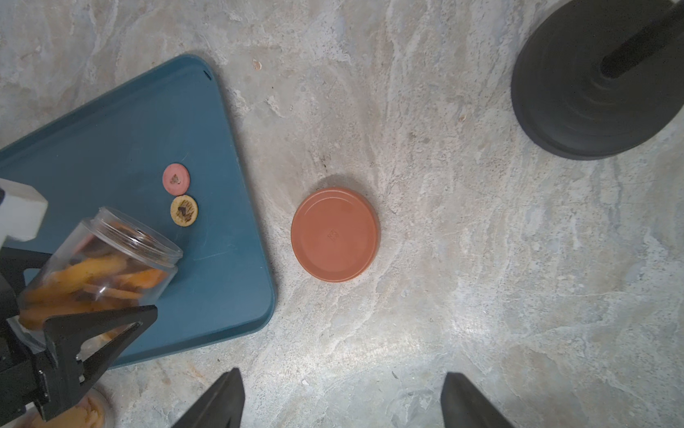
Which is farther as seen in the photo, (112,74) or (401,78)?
(112,74)

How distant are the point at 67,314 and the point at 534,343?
1.287 ft

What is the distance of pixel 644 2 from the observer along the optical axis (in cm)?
21.0

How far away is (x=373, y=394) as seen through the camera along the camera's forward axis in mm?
266

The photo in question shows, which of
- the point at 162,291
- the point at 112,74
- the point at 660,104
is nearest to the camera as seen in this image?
the point at 660,104

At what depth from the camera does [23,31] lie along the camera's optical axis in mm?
339

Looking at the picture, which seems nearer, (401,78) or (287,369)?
(401,78)

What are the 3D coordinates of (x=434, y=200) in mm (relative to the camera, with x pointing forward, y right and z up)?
(252, 83, 11)

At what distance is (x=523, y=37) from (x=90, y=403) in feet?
1.88

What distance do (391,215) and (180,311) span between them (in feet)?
0.82

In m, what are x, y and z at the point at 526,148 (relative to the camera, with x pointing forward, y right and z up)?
(0.236, 0.156, 0.051)

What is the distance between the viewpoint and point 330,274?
0.26 m

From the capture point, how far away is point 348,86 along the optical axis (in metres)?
0.27

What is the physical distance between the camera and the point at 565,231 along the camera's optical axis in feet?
0.76

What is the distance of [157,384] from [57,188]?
0.25 meters

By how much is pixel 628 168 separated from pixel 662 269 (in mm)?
79

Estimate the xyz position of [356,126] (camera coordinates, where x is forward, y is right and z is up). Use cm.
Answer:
(26.4, 1.3, 7.6)

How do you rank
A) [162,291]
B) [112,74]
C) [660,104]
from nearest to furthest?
[660,104] < [162,291] < [112,74]

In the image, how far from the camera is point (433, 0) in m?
0.25

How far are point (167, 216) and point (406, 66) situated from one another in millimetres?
282

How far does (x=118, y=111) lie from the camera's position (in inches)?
12.26

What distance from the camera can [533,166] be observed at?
236mm
